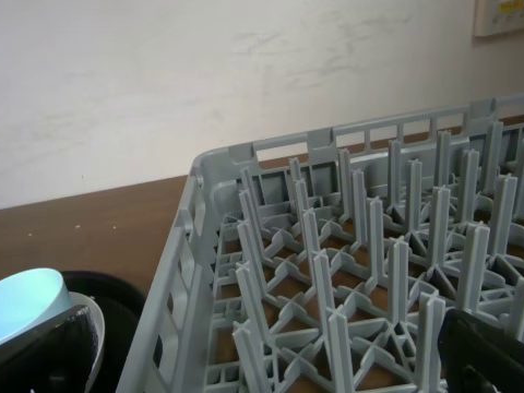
Viewing the camera frame correctly, on which side of the gripper is the blue cup, right or left?
Answer:
left
Does the blue cup appear somewhere other than left of the photo's centre?
Answer:
no
